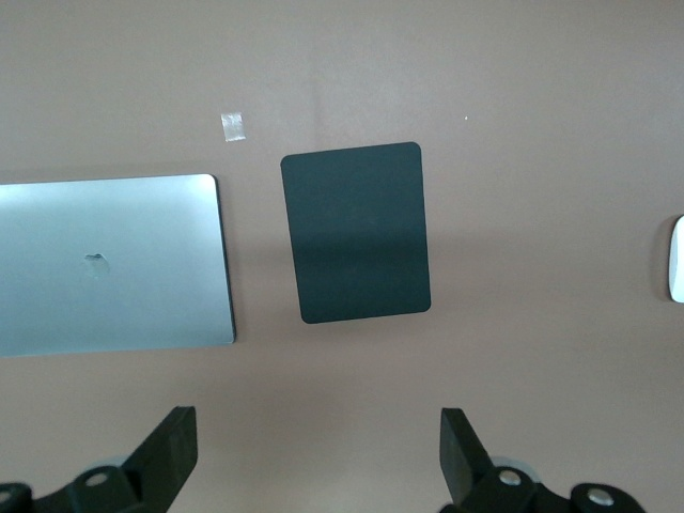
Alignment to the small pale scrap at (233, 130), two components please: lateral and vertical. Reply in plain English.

You'd go 11.7 cm left and 18.2 cm up.

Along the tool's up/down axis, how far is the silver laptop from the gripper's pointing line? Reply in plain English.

Nudge it 2.9 cm up.

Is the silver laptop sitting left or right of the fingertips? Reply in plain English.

Confirmed: left.

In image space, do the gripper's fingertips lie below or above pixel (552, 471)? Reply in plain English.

The gripper's fingertips appear above pixel (552, 471) in the 2D image.

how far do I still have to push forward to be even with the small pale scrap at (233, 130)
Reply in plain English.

32.0 cm forward.

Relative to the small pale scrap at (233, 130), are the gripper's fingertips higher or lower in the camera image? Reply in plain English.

In the camera image, the gripper's fingertips appear lower than the small pale scrap at (233, 130).

